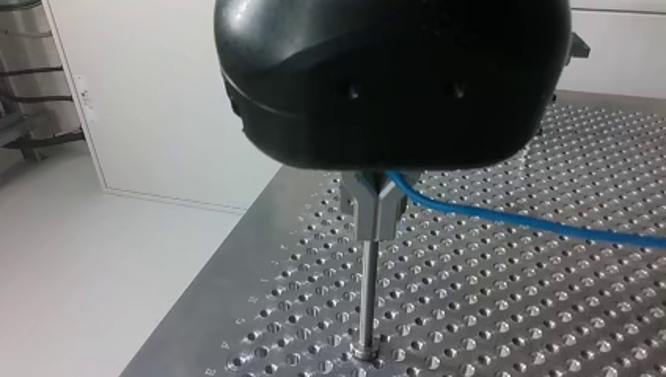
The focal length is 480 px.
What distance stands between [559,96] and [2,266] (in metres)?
1.49

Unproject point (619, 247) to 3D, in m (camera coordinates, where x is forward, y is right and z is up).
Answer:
(0.380, 0.223, -0.035)

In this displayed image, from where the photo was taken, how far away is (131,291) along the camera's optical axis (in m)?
1.29

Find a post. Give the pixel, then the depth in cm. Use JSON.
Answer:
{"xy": [366, 299], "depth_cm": 26.7}

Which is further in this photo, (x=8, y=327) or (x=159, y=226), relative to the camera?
(x=159, y=226)

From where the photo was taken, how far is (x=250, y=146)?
1.42 metres

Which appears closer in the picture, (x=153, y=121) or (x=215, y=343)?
(x=215, y=343)

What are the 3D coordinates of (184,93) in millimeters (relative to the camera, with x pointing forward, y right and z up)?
(1375, -442, 316)

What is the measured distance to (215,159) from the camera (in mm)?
1481

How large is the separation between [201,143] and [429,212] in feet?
3.84

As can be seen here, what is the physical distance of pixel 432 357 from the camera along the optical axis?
288 millimetres

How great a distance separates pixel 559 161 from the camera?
1.640 ft

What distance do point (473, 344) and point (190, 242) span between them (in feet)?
4.18

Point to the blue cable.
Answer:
(511,219)

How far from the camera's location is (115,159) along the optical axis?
1586mm

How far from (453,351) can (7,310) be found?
133.2cm

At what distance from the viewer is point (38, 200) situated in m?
1.65

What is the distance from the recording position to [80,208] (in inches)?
63.32

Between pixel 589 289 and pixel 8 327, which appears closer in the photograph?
pixel 589 289
